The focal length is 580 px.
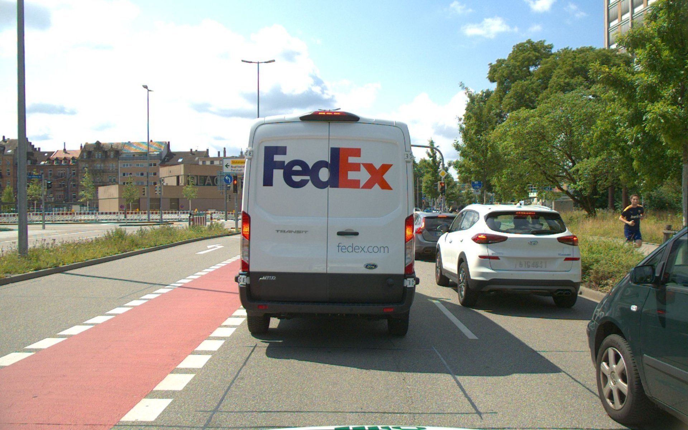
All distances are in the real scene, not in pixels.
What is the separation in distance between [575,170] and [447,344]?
32993 millimetres

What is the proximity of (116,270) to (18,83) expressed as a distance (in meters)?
4.77

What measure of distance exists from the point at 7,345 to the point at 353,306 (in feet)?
12.5

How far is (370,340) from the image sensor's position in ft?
20.9

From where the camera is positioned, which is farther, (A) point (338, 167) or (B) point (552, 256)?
(B) point (552, 256)

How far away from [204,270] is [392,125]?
9026 mm

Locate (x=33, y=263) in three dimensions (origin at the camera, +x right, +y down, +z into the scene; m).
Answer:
(-7.26, 1.13, 13.29)

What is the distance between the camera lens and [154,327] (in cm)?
743

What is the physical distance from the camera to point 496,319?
8359mm

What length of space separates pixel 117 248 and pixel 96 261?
10.1ft

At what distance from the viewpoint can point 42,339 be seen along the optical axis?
22.1 ft

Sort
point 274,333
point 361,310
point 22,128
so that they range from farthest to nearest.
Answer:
point 22,128 → point 274,333 → point 361,310

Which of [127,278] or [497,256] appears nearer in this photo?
[497,256]

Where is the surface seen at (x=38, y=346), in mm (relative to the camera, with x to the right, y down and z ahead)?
(-3432, 1415, 6379)

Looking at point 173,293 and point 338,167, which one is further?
point 173,293

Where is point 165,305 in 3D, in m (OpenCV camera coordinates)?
(-2.94, 1.43, 9.24)

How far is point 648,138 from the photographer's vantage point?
9.61 m

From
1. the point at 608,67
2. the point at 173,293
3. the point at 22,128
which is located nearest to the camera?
the point at 608,67

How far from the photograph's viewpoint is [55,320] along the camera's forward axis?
25.7 feet

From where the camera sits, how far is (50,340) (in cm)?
659

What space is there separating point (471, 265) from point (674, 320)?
5.59 meters

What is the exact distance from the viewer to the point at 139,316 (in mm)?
8230

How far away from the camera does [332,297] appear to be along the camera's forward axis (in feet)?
20.2
